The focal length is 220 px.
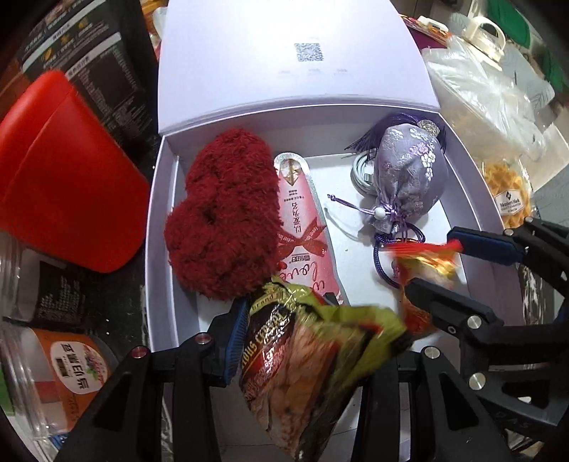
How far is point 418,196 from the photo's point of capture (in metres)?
0.112

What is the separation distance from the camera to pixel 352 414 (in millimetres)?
107

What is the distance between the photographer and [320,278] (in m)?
0.131

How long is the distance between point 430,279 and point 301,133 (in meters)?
0.128

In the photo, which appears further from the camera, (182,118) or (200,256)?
(182,118)

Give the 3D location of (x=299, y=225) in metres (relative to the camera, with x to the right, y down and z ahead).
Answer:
(0.011, -0.010, 0.143)

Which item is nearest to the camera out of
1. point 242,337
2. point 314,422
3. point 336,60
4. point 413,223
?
point 314,422

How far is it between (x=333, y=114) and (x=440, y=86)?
0.111 meters

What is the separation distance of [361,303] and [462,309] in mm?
70

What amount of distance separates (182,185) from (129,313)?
111 mm

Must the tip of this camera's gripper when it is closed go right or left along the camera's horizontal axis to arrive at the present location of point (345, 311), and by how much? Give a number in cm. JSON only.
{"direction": "right", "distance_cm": 2.2}

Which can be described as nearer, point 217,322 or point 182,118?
point 217,322

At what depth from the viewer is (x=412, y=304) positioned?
102 millimetres

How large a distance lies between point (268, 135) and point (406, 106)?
109 mm

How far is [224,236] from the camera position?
9.6cm

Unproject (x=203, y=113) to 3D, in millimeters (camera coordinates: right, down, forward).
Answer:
(-51, -82, 117)

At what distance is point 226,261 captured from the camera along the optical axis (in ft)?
0.307

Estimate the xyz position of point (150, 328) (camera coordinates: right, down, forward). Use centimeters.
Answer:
(-6.0, 4.0, 8.0)

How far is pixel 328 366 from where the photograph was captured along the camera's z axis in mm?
63

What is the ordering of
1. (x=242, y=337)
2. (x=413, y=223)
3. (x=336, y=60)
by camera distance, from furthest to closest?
(x=413, y=223) → (x=336, y=60) → (x=242, y=337)

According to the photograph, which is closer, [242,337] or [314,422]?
[314,422]

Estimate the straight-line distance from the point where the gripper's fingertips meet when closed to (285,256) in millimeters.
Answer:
26

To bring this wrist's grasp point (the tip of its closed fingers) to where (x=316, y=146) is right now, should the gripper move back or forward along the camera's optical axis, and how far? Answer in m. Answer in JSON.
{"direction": "forward", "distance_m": 0.029}

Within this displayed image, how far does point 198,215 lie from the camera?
0.101m

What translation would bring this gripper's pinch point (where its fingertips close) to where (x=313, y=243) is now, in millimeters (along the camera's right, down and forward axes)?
(19, -33, 8)

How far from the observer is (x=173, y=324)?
10.0 cm

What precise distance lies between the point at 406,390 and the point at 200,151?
8.85 inches
